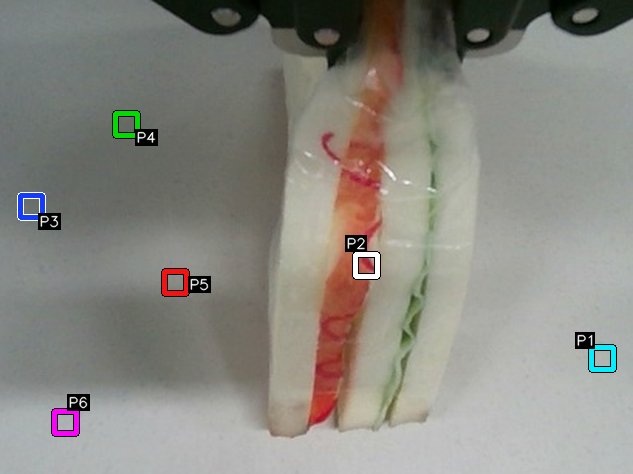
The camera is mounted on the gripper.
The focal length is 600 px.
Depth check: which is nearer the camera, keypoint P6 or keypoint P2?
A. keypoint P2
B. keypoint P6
A. keypoint P2
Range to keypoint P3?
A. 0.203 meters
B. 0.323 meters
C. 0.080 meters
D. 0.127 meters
A. 0.203 meters
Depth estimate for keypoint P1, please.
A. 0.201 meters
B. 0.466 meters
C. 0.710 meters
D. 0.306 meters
A. 0.201 meters
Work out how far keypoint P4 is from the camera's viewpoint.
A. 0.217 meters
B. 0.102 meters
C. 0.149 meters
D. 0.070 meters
A. 0.217 meters
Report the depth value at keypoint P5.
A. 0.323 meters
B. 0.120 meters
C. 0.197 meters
C. 0.197 meters
